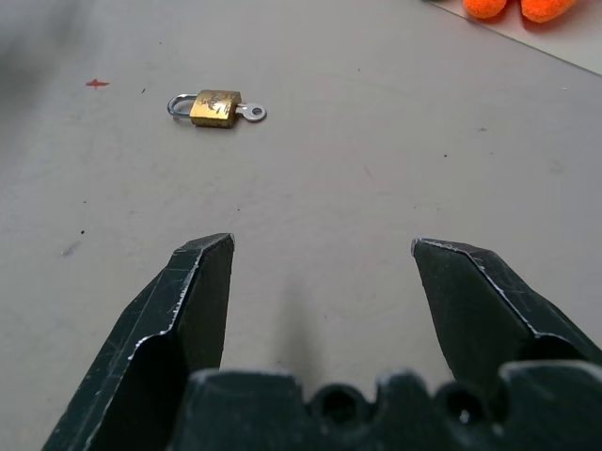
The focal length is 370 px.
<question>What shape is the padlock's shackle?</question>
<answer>The shackle is a curved U shape.</answer>
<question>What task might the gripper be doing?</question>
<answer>Possibly reaching for the small padlock</answer>
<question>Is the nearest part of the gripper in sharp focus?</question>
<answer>No, it's blurry</answer>
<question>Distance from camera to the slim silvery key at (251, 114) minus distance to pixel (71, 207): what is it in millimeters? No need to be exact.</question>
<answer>29</answer>
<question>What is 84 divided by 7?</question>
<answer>12</answer>
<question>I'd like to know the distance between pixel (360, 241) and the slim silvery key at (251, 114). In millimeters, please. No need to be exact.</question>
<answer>103</answer>
